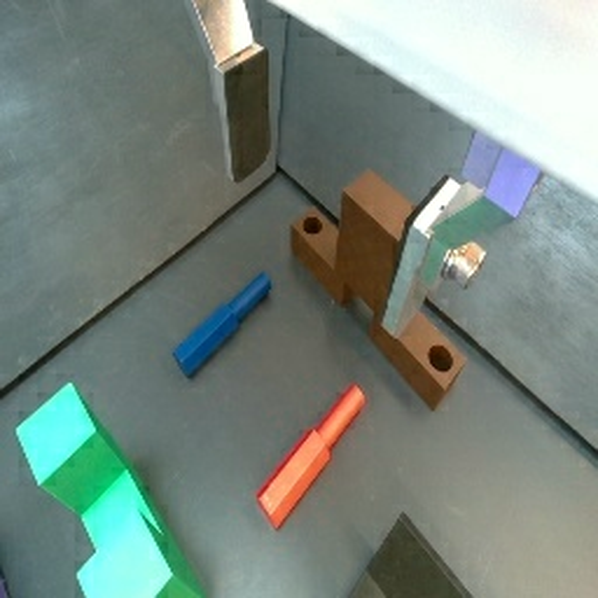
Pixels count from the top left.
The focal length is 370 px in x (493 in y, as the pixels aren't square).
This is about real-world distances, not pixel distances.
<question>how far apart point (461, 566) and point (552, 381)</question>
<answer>Roughly 13.6 centimetres.</answer>
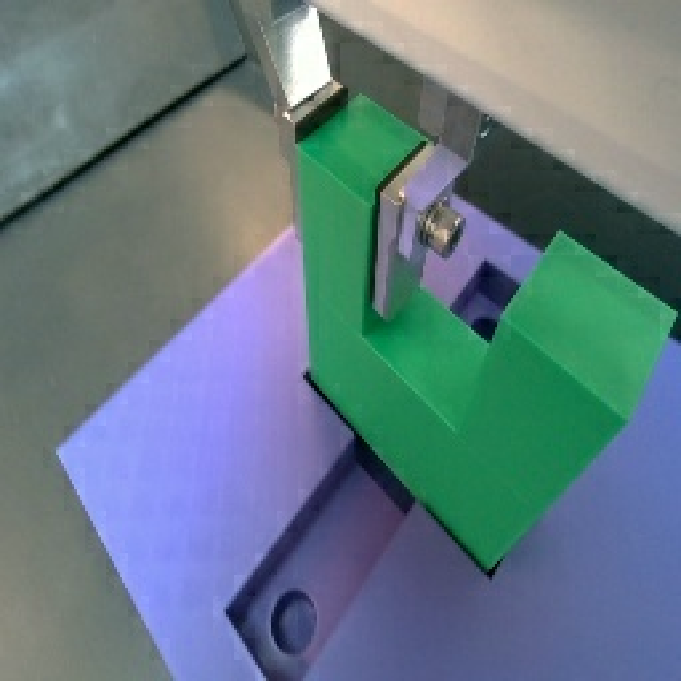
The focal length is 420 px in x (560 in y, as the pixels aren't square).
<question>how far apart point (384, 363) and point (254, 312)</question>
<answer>Roughly 9.3 centimetres.</answer>
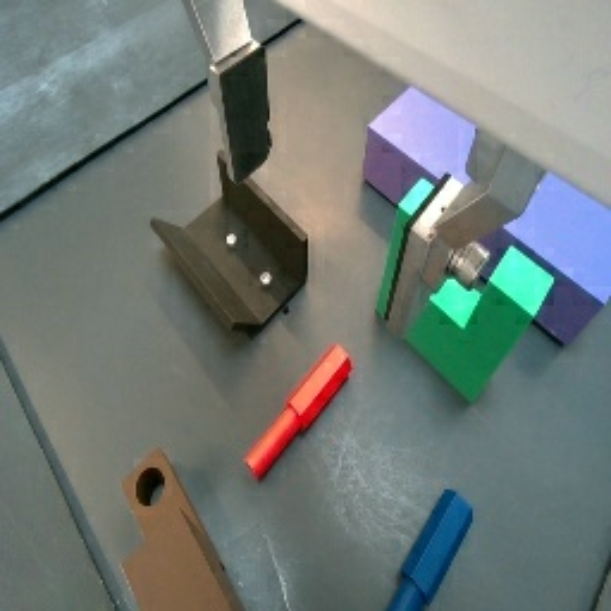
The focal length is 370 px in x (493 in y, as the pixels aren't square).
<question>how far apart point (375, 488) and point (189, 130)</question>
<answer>Roughly 36.9 centimetres.</answer>
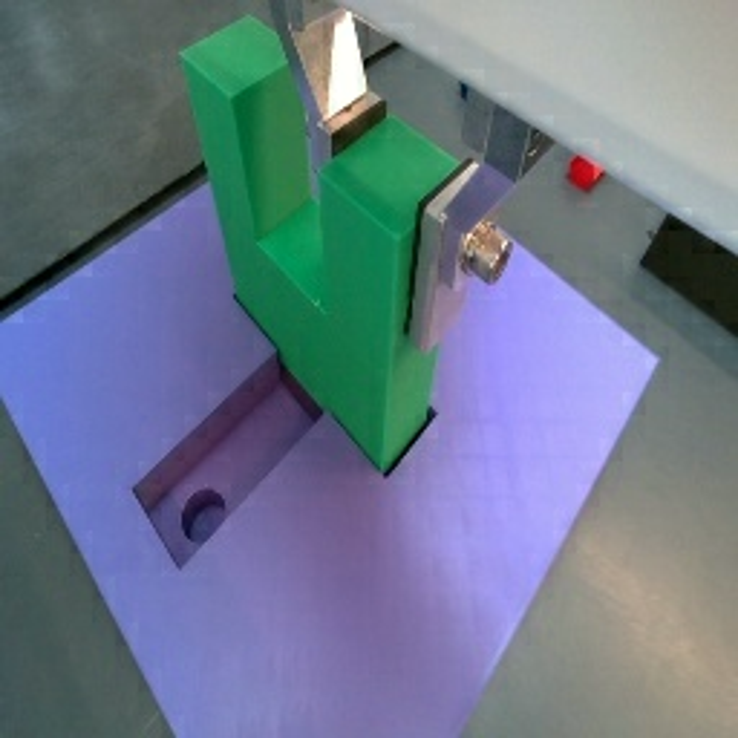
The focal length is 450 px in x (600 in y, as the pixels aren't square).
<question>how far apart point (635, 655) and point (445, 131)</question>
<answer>Roughly 31.6 centimetres.</answer>
